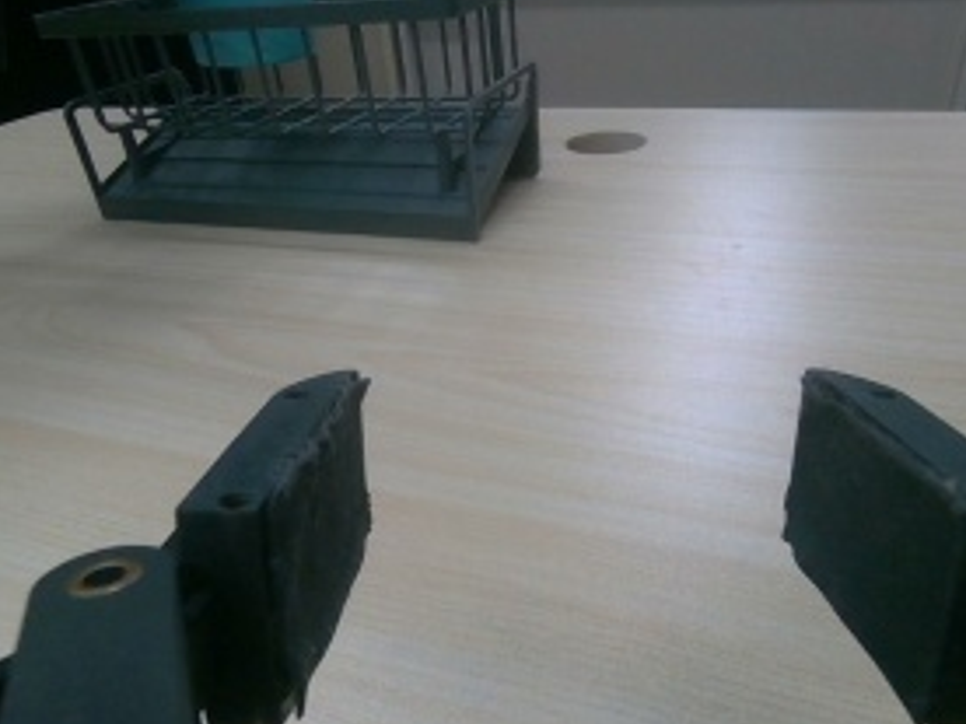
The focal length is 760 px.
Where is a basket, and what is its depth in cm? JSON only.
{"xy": [365, 138], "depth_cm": 43.6}
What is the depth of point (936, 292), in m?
0.306
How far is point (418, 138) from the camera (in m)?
0.427
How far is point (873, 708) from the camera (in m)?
0.158
